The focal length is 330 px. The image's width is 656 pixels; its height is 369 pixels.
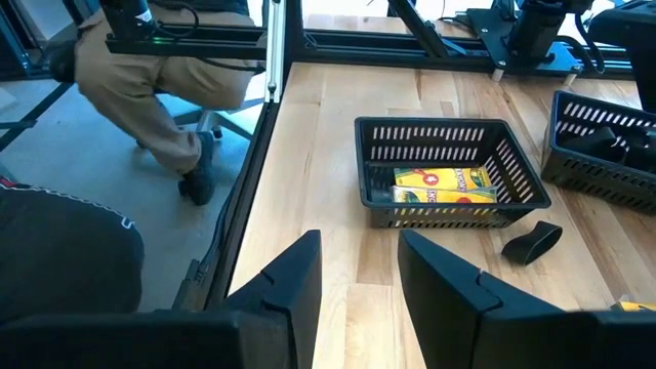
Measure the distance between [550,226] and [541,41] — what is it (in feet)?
1.052

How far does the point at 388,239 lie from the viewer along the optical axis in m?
0.304

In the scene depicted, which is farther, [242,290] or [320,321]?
[320,321]

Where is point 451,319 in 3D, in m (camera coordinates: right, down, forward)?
(0.024, 0.028, 0.069)

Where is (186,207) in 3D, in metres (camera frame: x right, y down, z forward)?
(-0.607, 0.096, 1.345)

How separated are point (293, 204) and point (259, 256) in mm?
63

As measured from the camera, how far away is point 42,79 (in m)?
1.963

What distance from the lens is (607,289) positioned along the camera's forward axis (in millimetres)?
276

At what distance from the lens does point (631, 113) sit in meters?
0.356

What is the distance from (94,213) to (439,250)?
27.25 inches

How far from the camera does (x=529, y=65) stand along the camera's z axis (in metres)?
0.481

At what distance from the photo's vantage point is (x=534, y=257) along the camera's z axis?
28.8cm

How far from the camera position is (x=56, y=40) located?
223.1 cm

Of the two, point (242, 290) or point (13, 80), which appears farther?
point (13, 80)

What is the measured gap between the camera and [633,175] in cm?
29.6

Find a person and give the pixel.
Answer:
(154, 72)

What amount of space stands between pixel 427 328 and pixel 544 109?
1.536ft

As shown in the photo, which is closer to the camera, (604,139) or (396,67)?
(604,139)
